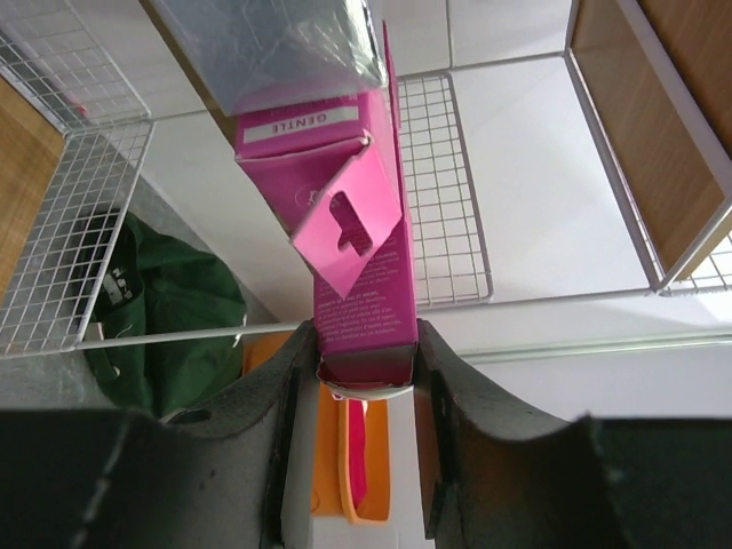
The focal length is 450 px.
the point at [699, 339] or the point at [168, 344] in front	The point at [168, 344]
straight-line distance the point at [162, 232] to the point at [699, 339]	1076 mm
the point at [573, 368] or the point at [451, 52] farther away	The point at [573, 368]
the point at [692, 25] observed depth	179 mm
